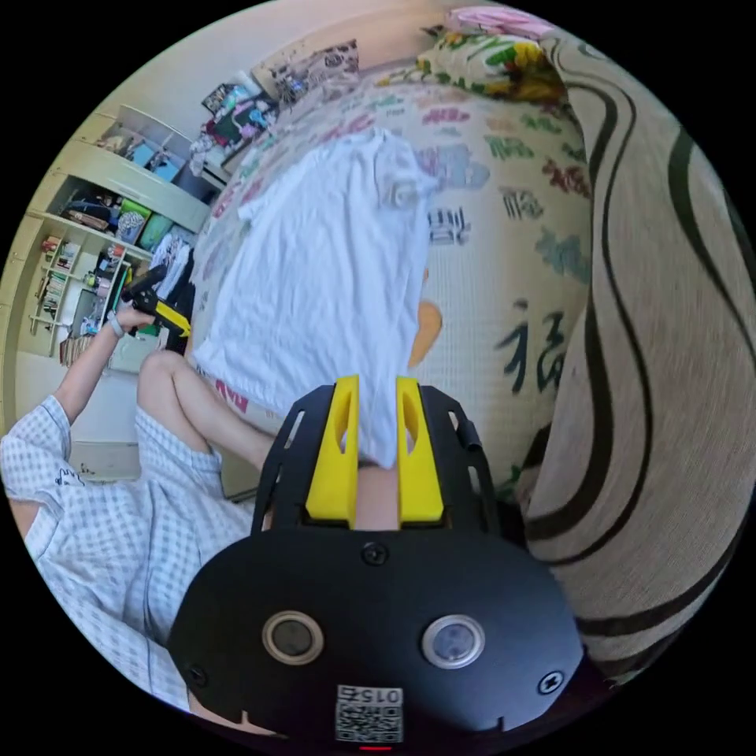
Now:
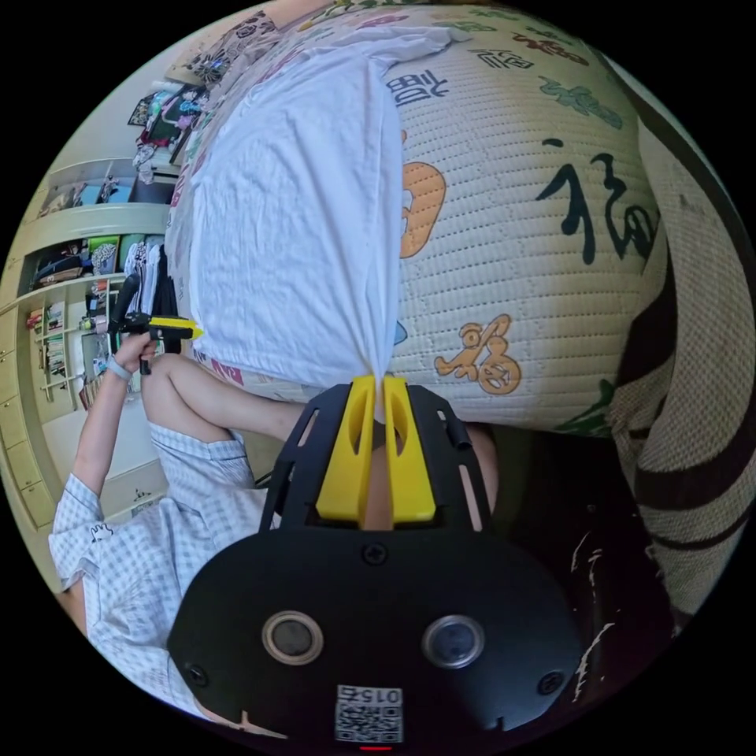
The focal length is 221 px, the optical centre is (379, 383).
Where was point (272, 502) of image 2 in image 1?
on the gripper
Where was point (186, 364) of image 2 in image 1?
[189, 371]
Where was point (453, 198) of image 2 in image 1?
[443, 336]
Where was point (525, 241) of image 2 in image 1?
[478, 375]
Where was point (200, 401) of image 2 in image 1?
[195, 410]
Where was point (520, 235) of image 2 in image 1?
[476, 371]
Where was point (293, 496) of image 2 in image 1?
on the gripper
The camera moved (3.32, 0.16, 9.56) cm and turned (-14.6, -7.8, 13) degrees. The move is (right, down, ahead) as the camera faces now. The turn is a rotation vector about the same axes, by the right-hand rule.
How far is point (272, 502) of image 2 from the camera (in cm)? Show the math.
In image 1: it moves with the camera, so can't triangulate
Estimated depth ≈ 6.1 cm
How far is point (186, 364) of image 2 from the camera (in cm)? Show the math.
In image 1: (189, 371)
Lens distortion: too large to triangulate
Estimated depth ≈ 42.3 cm
